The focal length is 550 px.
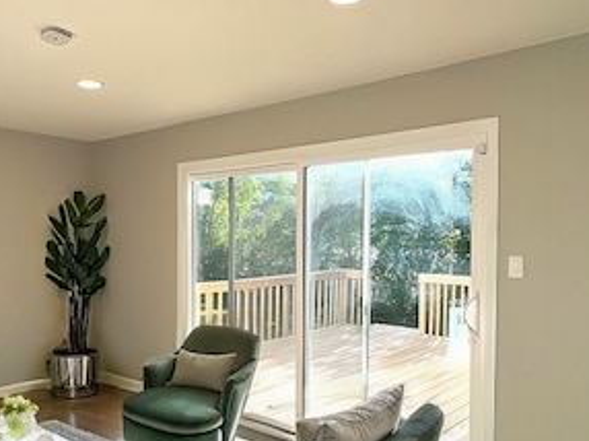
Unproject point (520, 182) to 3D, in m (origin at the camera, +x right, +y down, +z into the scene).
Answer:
(1.23, -0.20, 3.32)

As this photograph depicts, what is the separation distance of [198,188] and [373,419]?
3.27 meters

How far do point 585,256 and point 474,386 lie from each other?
3.16 feet

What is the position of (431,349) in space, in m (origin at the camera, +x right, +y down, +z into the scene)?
(0.85, 0.84, 3.69)

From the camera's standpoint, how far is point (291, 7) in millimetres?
2623

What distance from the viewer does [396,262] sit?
3848mm

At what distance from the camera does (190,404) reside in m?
3.46

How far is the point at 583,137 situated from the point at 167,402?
2848mm

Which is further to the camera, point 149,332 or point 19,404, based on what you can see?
point 149,332

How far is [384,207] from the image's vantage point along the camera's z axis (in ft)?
12.9

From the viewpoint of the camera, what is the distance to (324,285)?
423cm

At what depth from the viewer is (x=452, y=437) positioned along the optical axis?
370 cm

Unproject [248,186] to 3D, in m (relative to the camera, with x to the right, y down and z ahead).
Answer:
(-0.43, -0.28, 4.72)

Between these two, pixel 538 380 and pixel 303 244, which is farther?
pixel 303 244

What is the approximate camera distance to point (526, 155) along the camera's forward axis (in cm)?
330

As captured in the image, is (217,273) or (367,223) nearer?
(367,223)

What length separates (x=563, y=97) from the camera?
3208mm

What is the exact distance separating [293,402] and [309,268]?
1.07 meters

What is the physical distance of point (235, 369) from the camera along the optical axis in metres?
3.84

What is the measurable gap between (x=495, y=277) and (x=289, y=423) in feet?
6.39

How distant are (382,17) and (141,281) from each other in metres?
3.58

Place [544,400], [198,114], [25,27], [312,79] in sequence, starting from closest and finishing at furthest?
[25,27] → [544,400] → [312,79] → [198,114]

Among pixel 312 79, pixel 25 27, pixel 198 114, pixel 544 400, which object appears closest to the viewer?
pixel 25 27
